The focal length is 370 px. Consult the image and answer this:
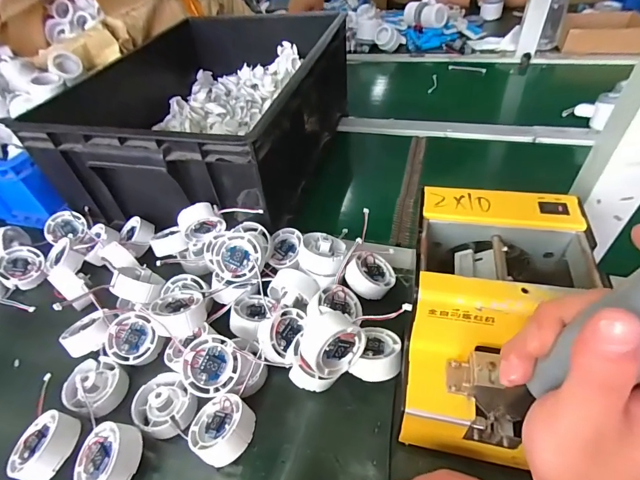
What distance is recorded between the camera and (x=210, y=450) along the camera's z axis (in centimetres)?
29.4

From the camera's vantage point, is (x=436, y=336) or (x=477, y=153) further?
(x=477, y=153)

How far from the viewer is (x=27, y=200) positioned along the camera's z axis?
21.29 inches

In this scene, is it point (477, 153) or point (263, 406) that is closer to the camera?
point (263, 406)

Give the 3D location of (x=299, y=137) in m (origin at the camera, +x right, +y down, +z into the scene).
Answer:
(-0.031, -0.149, 0.539)

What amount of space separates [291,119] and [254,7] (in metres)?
0.88

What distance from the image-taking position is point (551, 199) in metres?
0.31

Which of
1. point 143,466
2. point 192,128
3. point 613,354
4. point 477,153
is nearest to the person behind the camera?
point 613,354

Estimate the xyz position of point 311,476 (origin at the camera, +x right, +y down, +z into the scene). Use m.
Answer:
(-0.008, 0.199, 0.305)

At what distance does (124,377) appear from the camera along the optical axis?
0.38m

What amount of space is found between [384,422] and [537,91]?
972mm

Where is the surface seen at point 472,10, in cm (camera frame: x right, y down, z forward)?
(45.9, -69.2, 113.5)

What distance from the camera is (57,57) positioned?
0.60 metres

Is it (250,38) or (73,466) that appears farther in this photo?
(250,38)

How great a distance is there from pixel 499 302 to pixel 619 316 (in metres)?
0.12

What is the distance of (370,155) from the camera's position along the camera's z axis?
2.876 ft

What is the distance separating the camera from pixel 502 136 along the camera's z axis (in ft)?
2.20

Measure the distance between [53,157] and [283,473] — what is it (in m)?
0.48

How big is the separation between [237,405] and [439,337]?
18.3 cm

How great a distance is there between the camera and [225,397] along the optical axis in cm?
33.4

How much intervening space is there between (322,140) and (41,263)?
466mm

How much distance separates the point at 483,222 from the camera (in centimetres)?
30.6

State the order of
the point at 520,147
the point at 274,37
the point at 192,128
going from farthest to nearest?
the point at 520,147 > the point at 274,37 > the point at 192,128
